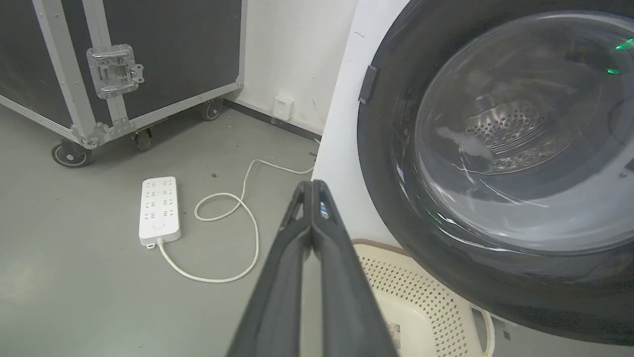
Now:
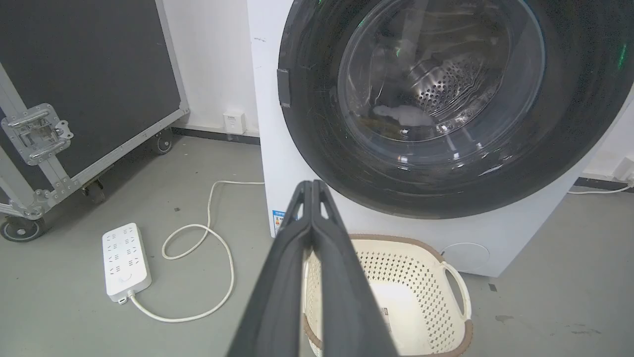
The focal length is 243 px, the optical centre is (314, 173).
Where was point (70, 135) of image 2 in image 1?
[141, 79]
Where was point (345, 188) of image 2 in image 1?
[396, 197]
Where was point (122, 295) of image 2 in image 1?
[151, 241]
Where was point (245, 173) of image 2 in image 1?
[282, 159]
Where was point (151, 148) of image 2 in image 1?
[200, 112]
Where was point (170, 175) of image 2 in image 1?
[212, 142]
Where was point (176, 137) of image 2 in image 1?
[224, 108]
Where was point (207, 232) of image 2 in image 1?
[239, 204]
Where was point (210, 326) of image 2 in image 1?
[228, 293]
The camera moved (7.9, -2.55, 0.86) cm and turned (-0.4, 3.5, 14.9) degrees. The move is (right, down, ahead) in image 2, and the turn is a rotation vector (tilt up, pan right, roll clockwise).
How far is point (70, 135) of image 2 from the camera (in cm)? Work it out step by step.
Match in image 1: (141, 79)
Lens distortion: too large to triangulate
Estimated depth ≈ 63.8 cm
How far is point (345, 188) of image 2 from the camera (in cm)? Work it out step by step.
Match in image 1: (396, 197)
Lens distortion: small
With the camera's turn undone = (396, 197) rotated by (0.4, -3.5, -14.9) degrees = (383, 175)
Disparity in x = 383 - 345 = 38 px
Pixels from centre = 383 - 314 = 69 px
Depth = (focal length × move right - pixels from centre × move ahead) / disparity = (243 × 7.9 - 69 × 0.86) / 38 = (1919.7 - 59.34) / 38 = 1860.36 / 38 = 49.0 cm
